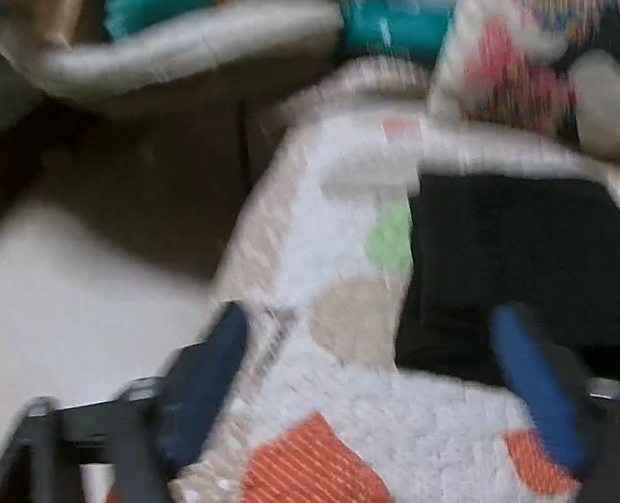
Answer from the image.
From the camera's viewpoint, the closer of the black pants at (x=526, y=275) and the heart-patterned quilt at (x=311, y=464) is the heart-patterned quilt.
From the camera's viewpoint, the closer of the spot at (x=172, y=272) and the printed cushion at (x=559, y=34) is the printed cushion at (x=559, y=34).
From the camera's viewpoint, the closer of the spot at (x=89, y=377) and the spot at (x=104, y=164) is the spot at (x=89, y=377).
From the camera's viewpoint, the closer of the spot at (x=609, y=104) and the spot at (x=122, y=104) is the spot at (x=609, y=104).
Relative to the camera, the spot at (x=484, y=286) sits at a depth of 232 millimetres.
